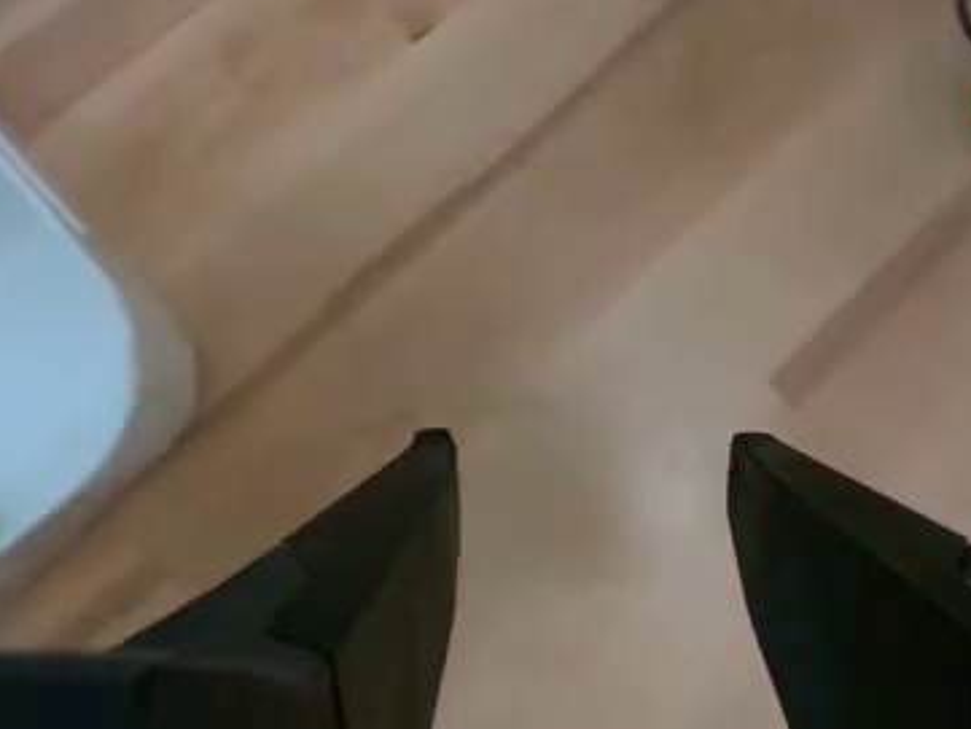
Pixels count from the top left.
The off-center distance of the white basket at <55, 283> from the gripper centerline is 12.6 cm to the left.
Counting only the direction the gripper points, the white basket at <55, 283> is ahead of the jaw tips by 10.9 cm.
